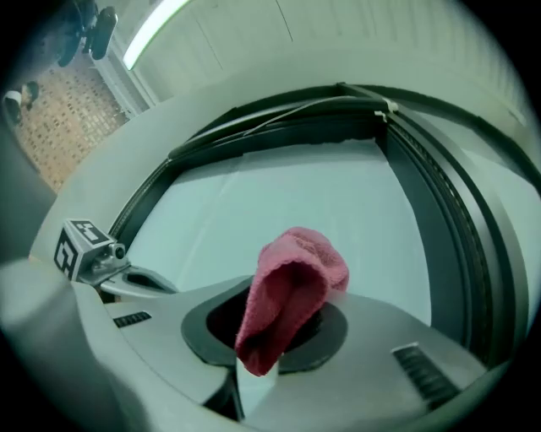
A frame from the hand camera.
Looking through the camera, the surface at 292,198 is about 23.8cm away.
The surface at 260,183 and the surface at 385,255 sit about 27.2cm from each other.
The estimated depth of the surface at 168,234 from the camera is 30.1cm.
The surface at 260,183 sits 29.5cm from the camera.
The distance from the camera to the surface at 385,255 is 13.2cm.
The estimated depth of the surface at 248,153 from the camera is 40.8cm.
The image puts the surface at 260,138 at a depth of 35.3cm.
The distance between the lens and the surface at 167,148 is 54.1cm.
